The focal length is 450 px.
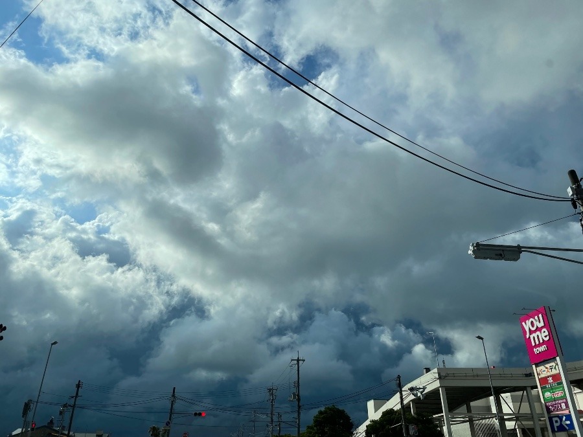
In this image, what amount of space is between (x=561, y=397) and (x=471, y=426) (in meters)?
41.3

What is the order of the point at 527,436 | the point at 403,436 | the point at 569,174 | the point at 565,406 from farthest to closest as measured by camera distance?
the point at 527,436 → the point at 403,436 → the point at 565,406 → the point at 569,174

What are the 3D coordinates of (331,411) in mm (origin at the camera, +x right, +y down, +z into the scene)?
(5465, 26483, 61656)

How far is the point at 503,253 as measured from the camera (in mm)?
15016

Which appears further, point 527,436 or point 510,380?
point 527,436

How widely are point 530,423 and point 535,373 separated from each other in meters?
51.3

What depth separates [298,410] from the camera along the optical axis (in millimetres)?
65875

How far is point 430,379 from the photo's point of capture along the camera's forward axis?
183 feet

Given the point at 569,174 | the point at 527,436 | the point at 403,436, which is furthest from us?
the point at 527,436

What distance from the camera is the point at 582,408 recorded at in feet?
197

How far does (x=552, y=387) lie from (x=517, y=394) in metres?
55.0

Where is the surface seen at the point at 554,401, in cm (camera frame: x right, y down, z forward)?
(1483, 1035, 2538)

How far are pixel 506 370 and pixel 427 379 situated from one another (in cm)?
1105

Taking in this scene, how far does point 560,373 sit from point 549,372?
54.5 inches

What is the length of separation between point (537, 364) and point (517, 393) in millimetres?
54468

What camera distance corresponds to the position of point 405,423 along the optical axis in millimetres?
49594

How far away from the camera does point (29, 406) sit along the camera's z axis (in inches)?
2203

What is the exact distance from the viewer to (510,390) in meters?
59.6

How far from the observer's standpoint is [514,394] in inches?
2884

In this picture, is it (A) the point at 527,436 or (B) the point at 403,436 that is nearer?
(B) the point at 403,436

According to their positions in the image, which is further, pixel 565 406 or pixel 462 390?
pixel 462 390

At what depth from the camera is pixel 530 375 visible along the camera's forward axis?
56.5 m

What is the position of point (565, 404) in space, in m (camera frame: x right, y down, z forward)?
(14.89, 10.12, 24.45)
